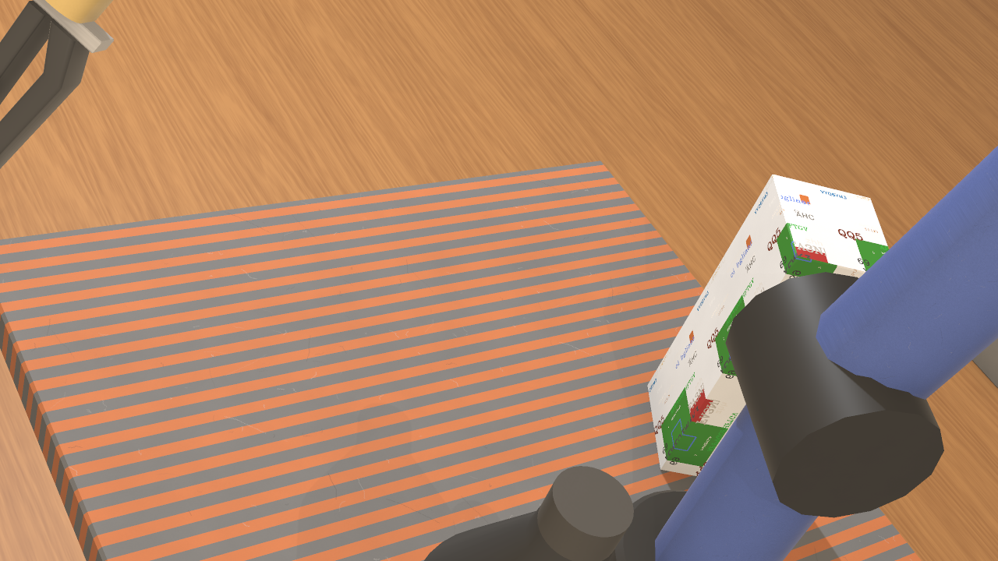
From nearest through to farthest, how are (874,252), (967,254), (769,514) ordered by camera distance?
(967,254) < (769,514) < (874,252)

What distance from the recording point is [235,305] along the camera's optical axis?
0.91 metres

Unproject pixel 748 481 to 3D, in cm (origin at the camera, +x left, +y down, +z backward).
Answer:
(-13.7, 11.1, -74.7)

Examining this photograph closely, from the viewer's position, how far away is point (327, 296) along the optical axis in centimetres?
94.8

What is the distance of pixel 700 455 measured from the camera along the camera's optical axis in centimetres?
92.2

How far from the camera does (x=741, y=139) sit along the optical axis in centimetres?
268.1

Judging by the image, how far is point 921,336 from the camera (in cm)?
66.3

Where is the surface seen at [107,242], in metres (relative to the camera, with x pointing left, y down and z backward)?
(0.265, -0.026, -0.918)

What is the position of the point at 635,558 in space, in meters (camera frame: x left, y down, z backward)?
(-0.083, 0.168, -0.823)

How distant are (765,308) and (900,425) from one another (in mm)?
97

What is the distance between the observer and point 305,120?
2282 millimetres

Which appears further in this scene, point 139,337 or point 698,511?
point 139,337

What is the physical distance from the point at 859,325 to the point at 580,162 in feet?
5.86

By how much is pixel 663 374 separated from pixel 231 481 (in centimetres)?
31.9

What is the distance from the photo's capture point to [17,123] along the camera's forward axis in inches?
20.53

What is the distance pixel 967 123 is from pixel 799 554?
7.679 ft

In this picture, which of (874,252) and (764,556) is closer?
(764,556)

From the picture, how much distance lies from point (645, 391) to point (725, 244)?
4.815ft

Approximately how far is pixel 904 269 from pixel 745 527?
0.18m

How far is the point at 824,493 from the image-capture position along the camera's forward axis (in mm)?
712

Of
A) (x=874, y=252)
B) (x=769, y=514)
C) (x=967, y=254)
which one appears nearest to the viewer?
(x=967, y=254)

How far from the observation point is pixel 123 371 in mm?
845
